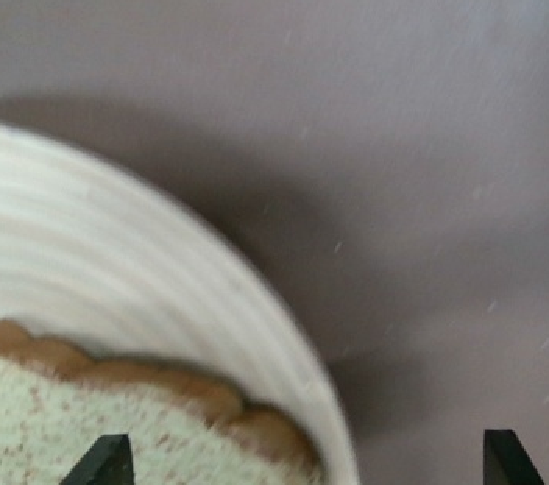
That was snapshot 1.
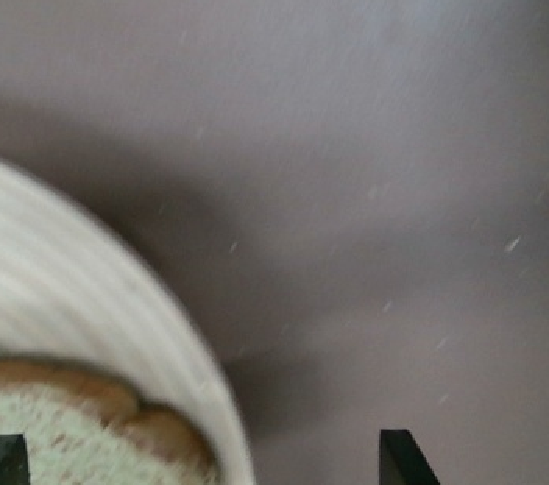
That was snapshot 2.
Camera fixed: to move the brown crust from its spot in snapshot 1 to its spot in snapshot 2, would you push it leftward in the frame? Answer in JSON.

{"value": "yes"}

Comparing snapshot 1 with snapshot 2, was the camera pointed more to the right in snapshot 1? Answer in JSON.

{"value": "no"}

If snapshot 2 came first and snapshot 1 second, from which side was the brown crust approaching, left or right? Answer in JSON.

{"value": "left"}

